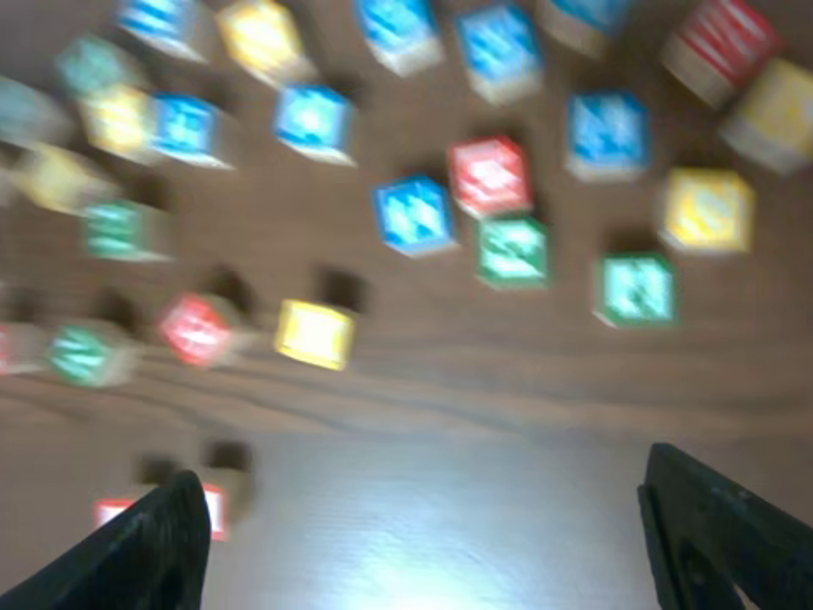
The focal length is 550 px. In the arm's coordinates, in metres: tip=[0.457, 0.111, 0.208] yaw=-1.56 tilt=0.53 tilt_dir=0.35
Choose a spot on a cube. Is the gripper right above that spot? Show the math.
Cube: pixel (498, 41)
Where the gripper would land: (484, 390)
Offset right in the picture ≈ 0.011 m
Offset up in the picture ≈ 0.177 m
Picture right, in the arm's axes = (cos(yaw), sin(yaw)) = (cos(-1.56), sin(-1.56)) = (0.011, -1.000)
Picture up, in the arm's axes = (-sin(yaw), cos(yaw)) = (1.000, 0.011)
Move = offset right × picture right + offset up × picture up = 0.011 × (0.011, -1.000) + 0.177 × (1.000, 0.011) = (0.177, -0.009) m
New position = tip + move = (0.457, 0.111) + (0.177, -0.009) = (0.634, 0.102) m
Distance to move = √(0.177² + (-0.009)²) = 0.177 m
Lined up (within 0.02 m)? 0.177 ≥ 0.02, so no
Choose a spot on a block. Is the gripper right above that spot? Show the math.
Block: pixel (788, 119)
Where the gripper would land: (484, 390)
Offset right in the picture ≈ 0.141 m
Offset up in the picture ≈ 0.128 m
Picture right, in the arm's axes = (cos(yaw), sin(yaw)) = (cos(-1.56), sin(-1.56)) = (0.011, -1.000)
Picture up, in the arm's axes = (-sin(yaw), cos(yaw)) = (1.000, 0.011)
Move = offset right × picture right + offset up × picture up = 0.141 × (0.011, -1.000) + 0.128 × (1.000, 0.011) = (0.130, -0.140) m
New position = tip + move = (0.457, 0.111) + (0.130, -0.140) = (0.587, -0.029) m
Distance to move = √(0.130² + (-0.140)²) = 0.191 m
Lined up (within 0.02 m)? 0.191 ≥ 0.02, so no
